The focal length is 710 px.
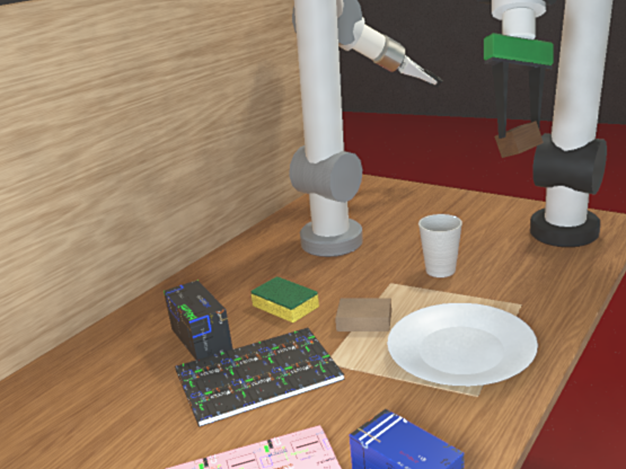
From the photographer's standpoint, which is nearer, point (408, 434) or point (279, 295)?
point (408, 434)

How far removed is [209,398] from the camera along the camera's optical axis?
105.9 centimetres

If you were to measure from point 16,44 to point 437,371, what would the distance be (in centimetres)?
79.5

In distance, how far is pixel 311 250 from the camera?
4.847 feet

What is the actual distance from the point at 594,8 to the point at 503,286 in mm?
529

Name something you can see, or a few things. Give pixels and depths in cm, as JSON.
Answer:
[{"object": "book", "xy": [256, 375], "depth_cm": 109.9}, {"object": "box", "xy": [363, 315], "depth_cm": 119.2}]

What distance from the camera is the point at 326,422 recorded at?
0.997 meters

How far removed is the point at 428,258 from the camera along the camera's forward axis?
1.343m

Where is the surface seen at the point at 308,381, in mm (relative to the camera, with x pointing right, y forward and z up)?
(-7, 1073, -223)

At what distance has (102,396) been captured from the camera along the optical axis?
1107 mm

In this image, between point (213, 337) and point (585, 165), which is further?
point (585, 165)

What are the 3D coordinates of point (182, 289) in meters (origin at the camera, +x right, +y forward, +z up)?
(-0.222, 1.231, -0.094)

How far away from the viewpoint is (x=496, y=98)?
1111 millimetres

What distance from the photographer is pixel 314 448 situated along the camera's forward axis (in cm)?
90.8

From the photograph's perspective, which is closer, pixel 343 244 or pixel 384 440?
pixel 384 440

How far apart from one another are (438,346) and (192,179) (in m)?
0.625

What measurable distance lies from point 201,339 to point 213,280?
0.282 meters

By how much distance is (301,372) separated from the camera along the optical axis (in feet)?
3.595
